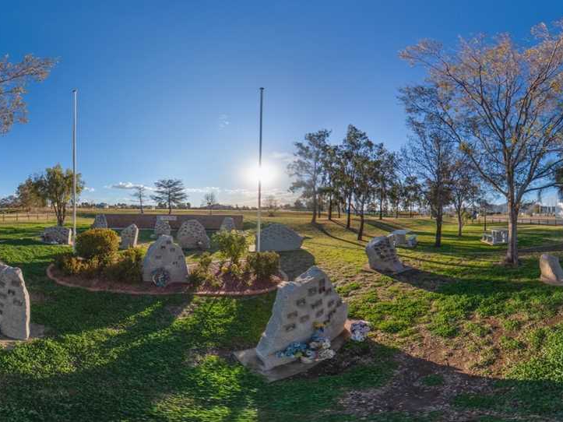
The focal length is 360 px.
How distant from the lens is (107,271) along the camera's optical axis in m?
13.4

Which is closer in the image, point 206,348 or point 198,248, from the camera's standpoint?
point 206,348

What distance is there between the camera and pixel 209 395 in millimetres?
7098

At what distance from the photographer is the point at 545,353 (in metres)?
7.96

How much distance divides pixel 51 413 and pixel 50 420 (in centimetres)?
27

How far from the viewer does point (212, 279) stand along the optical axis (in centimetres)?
1359

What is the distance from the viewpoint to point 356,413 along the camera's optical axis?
6.23 metres

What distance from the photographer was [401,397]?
6.99 meters

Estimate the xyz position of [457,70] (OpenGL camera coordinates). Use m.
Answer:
(7.41, 5.93, -15.36)

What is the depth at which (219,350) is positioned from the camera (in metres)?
9.23

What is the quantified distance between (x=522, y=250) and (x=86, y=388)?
838 inches

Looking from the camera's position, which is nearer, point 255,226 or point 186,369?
point 186,369

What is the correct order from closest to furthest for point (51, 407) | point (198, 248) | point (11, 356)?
1. point (51, 407)
2. point (11, 356)
3. point (198, 248)

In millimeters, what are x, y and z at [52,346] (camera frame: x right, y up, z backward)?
(-5471, -3230, -8334)

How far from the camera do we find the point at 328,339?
8.85 m

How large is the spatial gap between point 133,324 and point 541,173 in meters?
16.3

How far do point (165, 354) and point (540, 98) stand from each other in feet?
55.0

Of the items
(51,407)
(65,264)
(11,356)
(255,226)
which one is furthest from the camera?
(255,226)

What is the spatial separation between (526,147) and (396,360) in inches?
441

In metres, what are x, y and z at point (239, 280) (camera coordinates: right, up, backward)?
(-1.67, -2.76, -14.05)

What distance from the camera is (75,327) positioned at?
9.63m

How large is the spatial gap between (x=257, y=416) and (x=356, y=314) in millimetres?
6138

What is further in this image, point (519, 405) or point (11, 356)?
point (11, 356)
